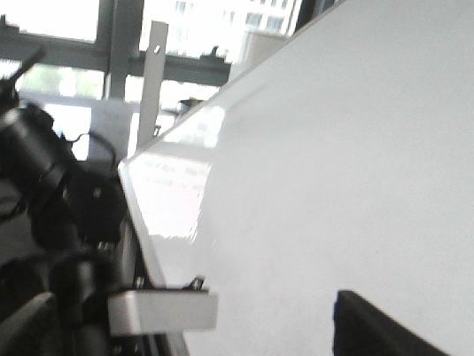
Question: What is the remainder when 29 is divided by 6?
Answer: The remainder is 5.

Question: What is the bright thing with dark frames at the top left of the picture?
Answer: It is a window.

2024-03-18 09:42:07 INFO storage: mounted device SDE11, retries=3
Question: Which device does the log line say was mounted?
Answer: SDE11

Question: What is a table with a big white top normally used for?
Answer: It is used for putting things on and working at.

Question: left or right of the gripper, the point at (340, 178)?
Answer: Right.

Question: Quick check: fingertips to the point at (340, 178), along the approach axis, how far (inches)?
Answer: 15.2 in.

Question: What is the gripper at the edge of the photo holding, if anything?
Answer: Nothing that can be seen.

